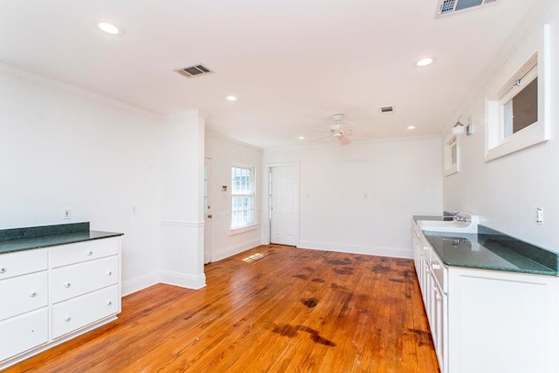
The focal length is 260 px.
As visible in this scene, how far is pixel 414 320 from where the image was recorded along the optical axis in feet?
8.98

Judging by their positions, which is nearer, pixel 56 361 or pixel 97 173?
pixel 56 361

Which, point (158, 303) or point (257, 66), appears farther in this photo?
point (158, 303)

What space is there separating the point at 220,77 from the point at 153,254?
2791 mm

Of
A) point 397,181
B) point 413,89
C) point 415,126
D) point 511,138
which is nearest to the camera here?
point 511,138

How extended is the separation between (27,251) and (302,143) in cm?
497

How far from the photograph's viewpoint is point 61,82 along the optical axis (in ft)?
9.28

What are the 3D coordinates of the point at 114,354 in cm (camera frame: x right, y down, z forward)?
(-142, 144, 221)

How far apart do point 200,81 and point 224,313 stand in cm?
259

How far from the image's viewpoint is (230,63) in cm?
237

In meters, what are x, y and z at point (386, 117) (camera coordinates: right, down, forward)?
(1.68, -1.08, 3.99)

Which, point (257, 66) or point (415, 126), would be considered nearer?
point (257, 66)

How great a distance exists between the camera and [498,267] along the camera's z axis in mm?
1562

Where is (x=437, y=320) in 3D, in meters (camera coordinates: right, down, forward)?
(1.27, 1.07, 2.01)

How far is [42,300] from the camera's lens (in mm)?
2211

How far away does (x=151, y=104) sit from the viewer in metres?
3.47

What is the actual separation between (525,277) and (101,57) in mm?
3585

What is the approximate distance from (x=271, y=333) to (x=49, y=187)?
9.18 ft

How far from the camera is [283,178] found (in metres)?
6.69

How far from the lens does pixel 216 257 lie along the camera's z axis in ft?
16.9

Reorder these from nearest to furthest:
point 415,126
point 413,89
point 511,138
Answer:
point 511,138
point 413,89
point 415,126

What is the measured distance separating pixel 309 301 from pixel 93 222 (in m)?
2.85

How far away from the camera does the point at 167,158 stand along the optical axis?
13.0 feet
